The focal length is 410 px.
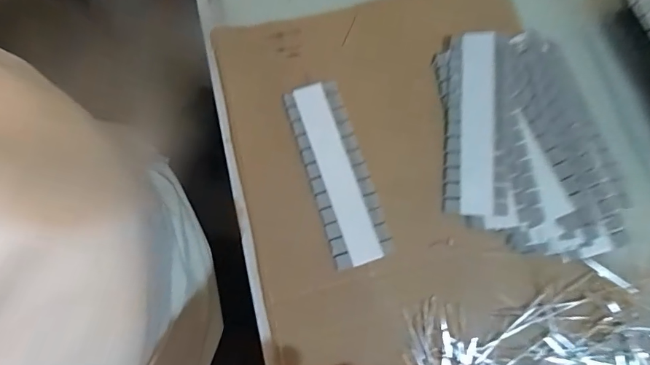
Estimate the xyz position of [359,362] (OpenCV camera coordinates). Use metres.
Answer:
(0.022, 0.112, 0.256)

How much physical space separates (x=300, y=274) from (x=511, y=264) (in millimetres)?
138

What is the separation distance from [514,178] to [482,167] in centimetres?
2.1

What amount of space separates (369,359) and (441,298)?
59 millimetres

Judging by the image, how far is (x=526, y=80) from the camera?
0.898 feet

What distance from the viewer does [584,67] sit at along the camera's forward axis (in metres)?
0.29

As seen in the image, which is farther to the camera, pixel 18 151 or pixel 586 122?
pixel 586 122

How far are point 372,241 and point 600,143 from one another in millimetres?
172

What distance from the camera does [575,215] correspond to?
25.5 centimetres

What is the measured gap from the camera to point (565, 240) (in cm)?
25.6

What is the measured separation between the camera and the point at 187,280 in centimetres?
37.4

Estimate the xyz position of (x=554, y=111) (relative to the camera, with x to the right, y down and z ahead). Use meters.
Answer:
(0.157, -0.048, 0.271)

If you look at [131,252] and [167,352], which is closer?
[131,252]

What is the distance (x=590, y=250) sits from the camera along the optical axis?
0.26 m

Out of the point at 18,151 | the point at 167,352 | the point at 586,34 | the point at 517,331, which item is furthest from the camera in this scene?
the point at 167,352

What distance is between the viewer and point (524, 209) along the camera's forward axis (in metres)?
0.26

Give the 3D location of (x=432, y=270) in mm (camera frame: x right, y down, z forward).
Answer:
(70, 57, 265)

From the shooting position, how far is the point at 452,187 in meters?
0.27

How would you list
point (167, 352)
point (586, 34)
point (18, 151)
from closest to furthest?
point (18, 151), point (586, 34), point (167, 352)

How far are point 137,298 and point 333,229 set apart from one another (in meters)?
0.13

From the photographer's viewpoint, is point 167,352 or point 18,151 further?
point 167,352

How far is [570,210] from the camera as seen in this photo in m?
0.26

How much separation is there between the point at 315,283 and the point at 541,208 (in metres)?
0.15
